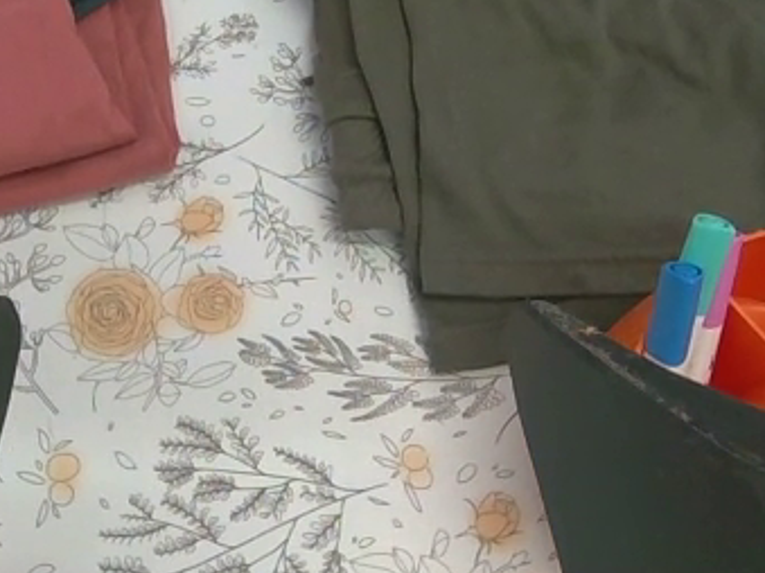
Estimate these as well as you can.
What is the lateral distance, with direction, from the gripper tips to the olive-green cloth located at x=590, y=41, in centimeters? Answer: It's 14.4cm to the right.
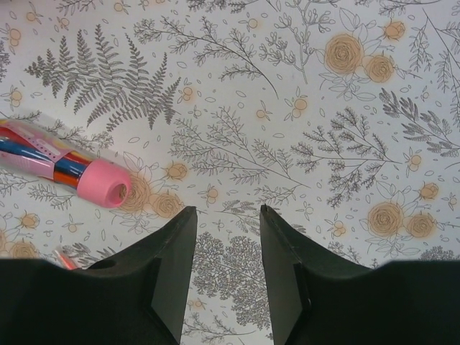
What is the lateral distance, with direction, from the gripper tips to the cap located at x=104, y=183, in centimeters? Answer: It's 11.6cm to the left.
